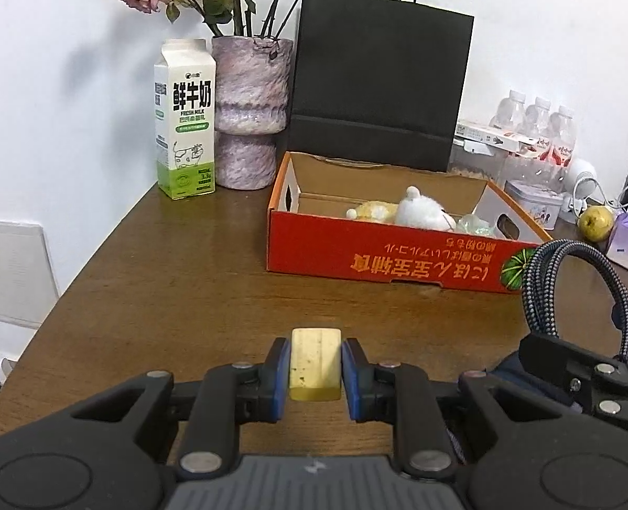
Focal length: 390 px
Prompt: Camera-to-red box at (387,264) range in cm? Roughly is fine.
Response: 40 centimetres

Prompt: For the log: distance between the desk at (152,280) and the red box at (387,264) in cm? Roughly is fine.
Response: 24 centimetres

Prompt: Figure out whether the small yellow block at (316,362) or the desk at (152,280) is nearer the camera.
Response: the small yellow block

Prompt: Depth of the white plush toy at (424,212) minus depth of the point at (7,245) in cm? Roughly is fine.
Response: -38 centimetres

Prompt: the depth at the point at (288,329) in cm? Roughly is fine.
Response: 34 centimetres

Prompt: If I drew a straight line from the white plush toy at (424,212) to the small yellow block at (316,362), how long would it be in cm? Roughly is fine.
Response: 27 centimetres

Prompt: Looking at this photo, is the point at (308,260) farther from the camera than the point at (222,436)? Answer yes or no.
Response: yes

